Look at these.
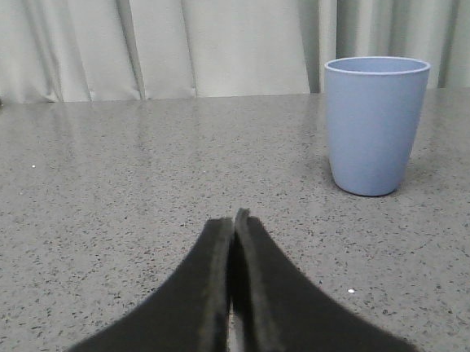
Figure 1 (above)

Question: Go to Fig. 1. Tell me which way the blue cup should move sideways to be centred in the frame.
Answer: Left.

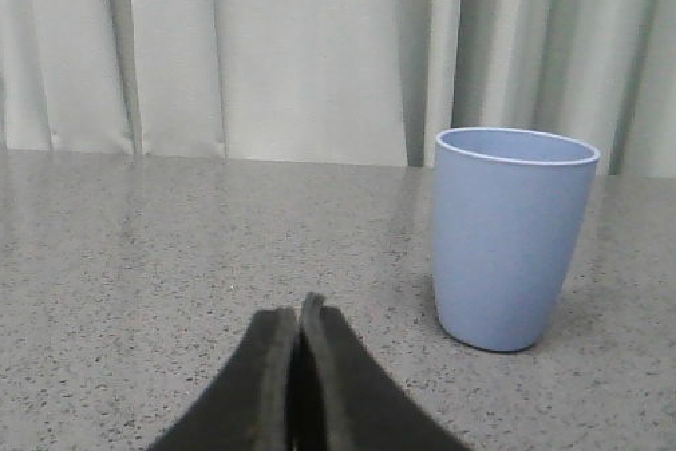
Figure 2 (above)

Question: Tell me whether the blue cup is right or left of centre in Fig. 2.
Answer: Right.

